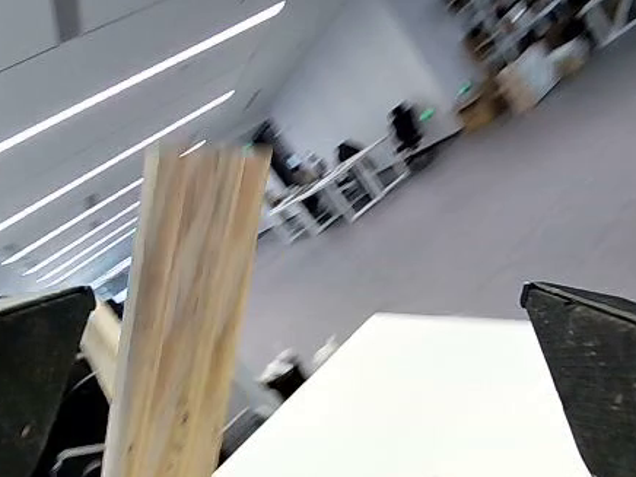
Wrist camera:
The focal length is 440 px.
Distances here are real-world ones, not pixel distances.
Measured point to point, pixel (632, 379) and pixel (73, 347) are 4 inches apart.
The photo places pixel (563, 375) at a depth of 3 inches.
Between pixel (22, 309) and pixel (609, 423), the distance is 4 inches.
